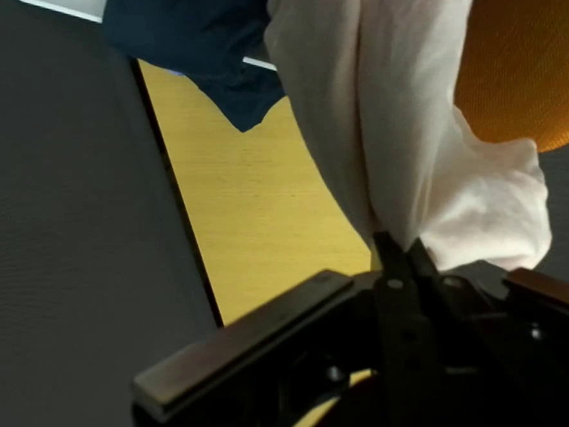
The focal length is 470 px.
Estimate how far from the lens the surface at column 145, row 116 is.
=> 75.6 cm from the camera.
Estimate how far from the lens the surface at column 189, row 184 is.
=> 83.7 cm from the camera.
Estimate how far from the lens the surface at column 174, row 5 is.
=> 50.7 cm from the camera.
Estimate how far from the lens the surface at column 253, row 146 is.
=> 75.4 cm from the camera.
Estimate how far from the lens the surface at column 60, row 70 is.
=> 64.7 cm from the camera.
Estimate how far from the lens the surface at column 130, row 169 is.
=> 77.1 cm from the camera.
